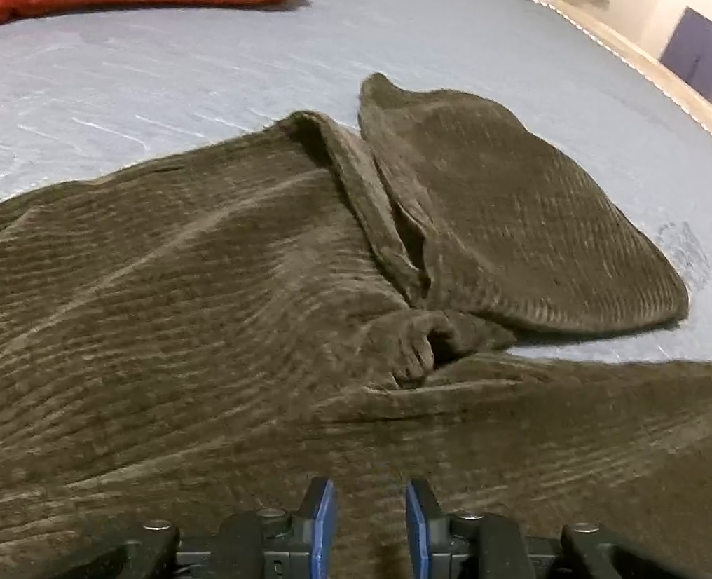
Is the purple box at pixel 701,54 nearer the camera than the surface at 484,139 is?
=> No.
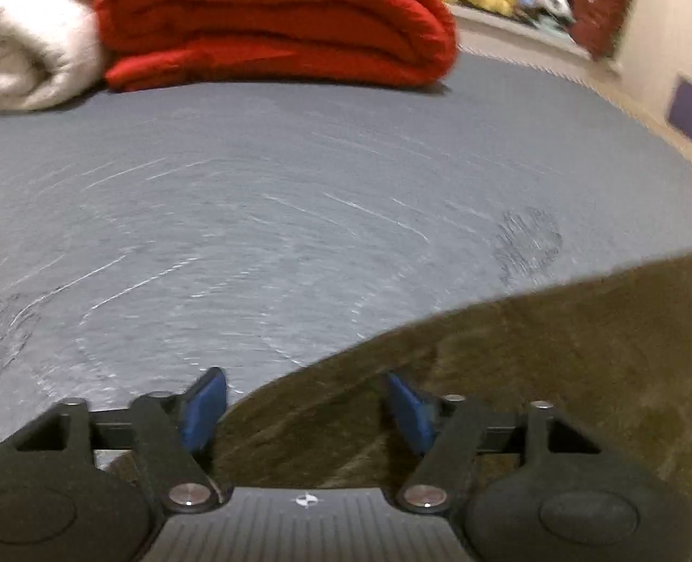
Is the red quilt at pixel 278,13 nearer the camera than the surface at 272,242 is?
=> No.
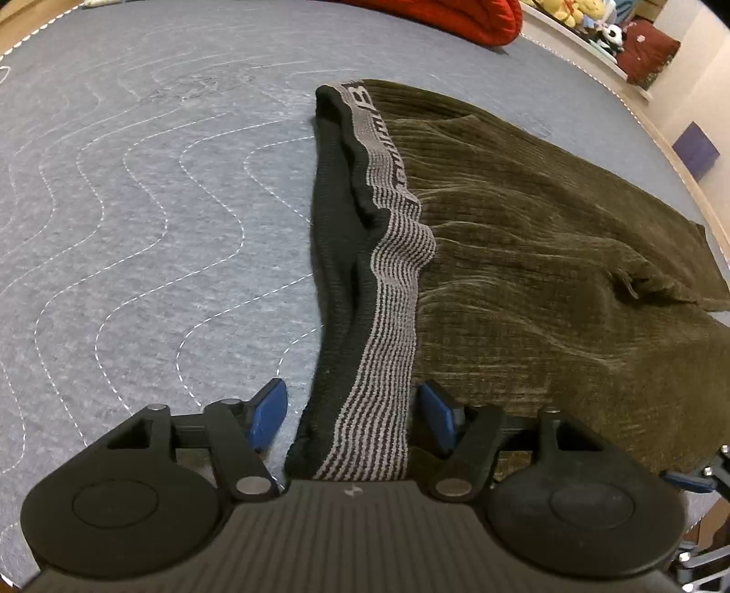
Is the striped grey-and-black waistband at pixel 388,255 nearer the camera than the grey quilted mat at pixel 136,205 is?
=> Yes.
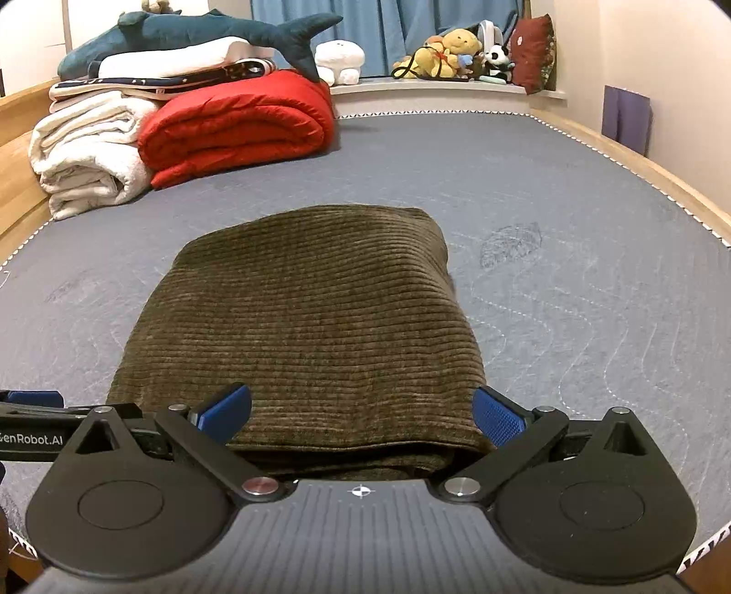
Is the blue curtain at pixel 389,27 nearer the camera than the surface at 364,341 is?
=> No.
